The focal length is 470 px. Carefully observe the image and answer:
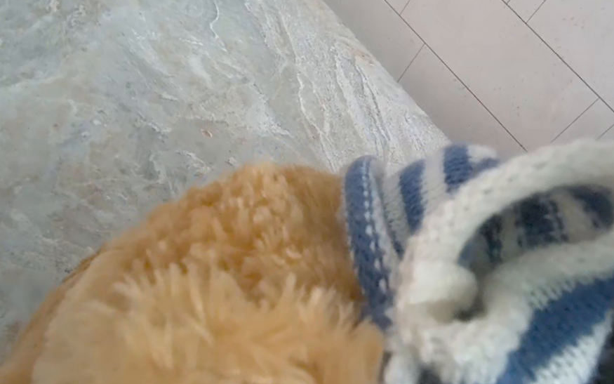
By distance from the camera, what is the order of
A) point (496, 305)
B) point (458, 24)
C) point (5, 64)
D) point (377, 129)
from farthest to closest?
point (458, 24) → point (377, 129) → point (5, 64) → point (496, 305)

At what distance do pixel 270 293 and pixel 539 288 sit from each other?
4.7 cm

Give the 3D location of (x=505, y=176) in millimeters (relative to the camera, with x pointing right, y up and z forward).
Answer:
(34, 2, 75)

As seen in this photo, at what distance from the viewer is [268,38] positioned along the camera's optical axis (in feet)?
1.988

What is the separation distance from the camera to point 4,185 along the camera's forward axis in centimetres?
36.3

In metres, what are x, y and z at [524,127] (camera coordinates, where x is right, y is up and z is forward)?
(0.328, 0.089, 0.659)

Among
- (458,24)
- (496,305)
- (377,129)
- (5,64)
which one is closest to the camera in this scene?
(496,305)

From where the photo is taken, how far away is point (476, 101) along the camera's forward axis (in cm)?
69.2

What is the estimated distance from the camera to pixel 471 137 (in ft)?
2.355

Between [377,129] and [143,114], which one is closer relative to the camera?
[143,114]

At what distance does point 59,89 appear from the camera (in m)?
0.428

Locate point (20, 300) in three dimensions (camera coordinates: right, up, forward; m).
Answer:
(-0.175, -0.062, 0.327)

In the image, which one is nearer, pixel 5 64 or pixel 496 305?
pixel 496 305

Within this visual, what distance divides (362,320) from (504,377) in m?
0.026

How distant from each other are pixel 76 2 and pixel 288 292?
1.646 feet

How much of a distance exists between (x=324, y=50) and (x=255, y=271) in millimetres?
591

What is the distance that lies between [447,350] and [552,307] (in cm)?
1.9

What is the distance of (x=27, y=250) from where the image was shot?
1.133 ft

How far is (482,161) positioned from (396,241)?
2.4cm

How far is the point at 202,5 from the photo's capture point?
22.92 inches

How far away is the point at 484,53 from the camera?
66.0cm

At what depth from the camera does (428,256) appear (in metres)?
0.078
